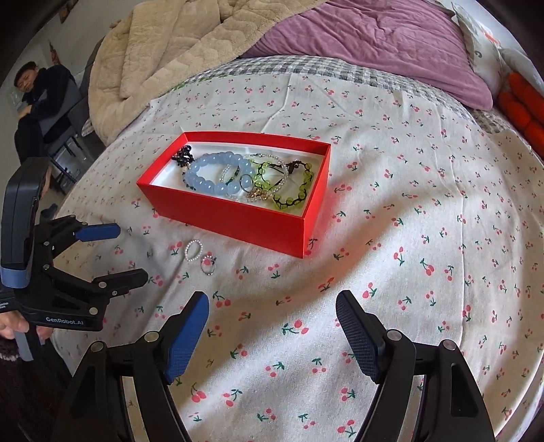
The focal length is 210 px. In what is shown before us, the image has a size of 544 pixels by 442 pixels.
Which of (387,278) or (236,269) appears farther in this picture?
(236,269)

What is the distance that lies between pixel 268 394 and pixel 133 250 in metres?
0.206

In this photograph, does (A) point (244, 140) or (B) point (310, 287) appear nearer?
(B) point (310, 287)

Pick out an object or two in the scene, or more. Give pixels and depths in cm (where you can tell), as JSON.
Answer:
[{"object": "red box", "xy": [237, 217], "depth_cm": 16.1}, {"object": "beige blanket", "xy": [169, 51]}, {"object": "blue bead bracelet", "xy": [207, 173]}, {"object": "purple quilt", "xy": [374, 44]}, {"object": "silver ring", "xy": [208, 264]}, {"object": "person", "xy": [37, 99]}]

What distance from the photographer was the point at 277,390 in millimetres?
123

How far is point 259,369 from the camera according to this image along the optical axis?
132mm

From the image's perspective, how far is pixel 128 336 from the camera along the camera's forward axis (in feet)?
0.504

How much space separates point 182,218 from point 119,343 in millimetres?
152

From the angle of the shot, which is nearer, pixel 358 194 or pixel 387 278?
pixel 387 278

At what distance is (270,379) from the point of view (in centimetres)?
12.9

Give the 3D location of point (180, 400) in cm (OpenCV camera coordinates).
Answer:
(-7.1, 12.5, 11.4)

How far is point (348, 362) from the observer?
12.9 centimetres

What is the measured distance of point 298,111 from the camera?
30.1 centimetres

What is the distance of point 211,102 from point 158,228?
0.992 ft

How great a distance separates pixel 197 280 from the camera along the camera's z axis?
0.183 metres

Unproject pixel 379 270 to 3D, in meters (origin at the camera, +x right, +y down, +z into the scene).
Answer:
(0.087, 0.025, 0.154)

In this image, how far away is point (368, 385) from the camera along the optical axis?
4.53 inches

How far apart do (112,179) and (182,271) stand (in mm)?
276
